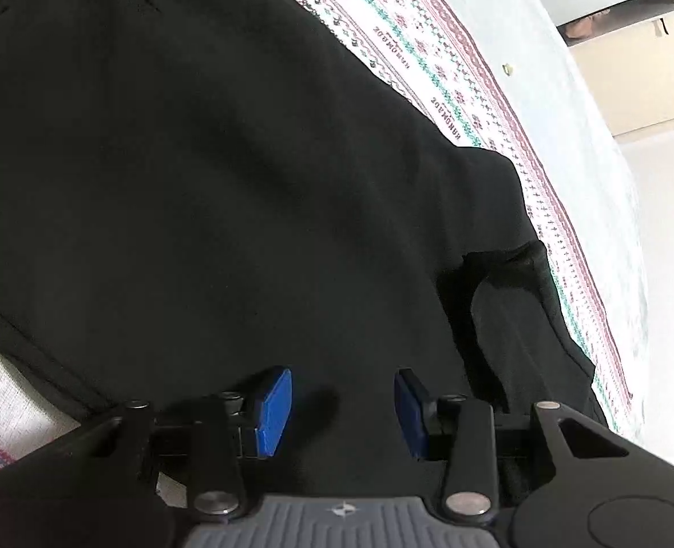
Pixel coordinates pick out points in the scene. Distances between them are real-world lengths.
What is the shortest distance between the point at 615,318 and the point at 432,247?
0.597 metres

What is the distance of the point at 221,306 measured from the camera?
0.501ft

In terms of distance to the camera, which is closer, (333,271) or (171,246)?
(171,246)

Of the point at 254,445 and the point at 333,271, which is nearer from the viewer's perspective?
the point at 254,445

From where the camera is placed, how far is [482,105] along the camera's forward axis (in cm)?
38.1

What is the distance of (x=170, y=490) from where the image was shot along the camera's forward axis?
0.411 ft

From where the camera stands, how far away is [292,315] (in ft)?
0.561

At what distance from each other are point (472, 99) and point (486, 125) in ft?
0.097

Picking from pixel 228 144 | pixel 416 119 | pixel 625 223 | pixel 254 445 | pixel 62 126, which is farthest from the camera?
pixel 625 223

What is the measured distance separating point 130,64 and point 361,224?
0.420 ft

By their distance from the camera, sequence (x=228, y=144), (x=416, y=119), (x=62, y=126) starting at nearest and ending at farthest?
1. (x=62, y=126)
2. (x=228, y=144)
3. (x=416, y=119)

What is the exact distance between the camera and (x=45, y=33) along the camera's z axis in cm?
10.5

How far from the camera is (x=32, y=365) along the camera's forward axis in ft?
0.346

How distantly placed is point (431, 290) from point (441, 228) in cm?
4.7

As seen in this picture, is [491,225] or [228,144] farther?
[491,225]

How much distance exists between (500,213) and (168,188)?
247 millimetres

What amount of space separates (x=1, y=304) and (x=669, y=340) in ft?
6.528

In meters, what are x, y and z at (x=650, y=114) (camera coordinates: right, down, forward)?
(1.925, -0.995, 1.912)

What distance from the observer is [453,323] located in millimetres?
234

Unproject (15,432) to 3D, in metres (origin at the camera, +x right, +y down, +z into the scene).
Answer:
(-0.109, 0.053, 0.103)

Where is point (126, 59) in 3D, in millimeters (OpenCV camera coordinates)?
(-80, -81, 129)

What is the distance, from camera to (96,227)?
12.4 centimetres

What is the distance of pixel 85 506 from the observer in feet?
0.172
